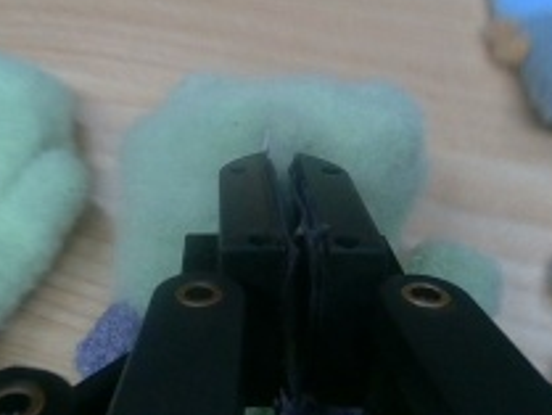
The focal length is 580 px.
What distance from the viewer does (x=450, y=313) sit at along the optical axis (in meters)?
0.072

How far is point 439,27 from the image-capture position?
201mm

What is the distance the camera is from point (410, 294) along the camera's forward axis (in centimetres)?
7.6

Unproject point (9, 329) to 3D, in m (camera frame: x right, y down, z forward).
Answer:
(-0.071, 0.032, 0.148)

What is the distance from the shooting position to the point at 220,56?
7.57 inches

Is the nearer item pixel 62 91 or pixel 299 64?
pixel 62 91

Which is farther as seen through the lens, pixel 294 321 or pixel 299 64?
pixel 299 64

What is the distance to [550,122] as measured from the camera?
184 mm

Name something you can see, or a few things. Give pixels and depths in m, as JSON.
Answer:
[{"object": "pale green mitten", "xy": [283, 133], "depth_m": 0.128}]

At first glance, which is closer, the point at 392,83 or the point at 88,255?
the point at 88,255

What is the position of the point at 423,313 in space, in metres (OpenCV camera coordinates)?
(0.017, 0.013, 0.071)

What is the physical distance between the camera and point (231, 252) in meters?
0.077

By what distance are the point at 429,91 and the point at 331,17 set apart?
0.044m

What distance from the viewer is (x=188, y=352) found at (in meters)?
0.061

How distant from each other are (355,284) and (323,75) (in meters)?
0.124

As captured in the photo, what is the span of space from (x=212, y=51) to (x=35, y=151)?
0.073 meters

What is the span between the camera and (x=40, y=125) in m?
0.150
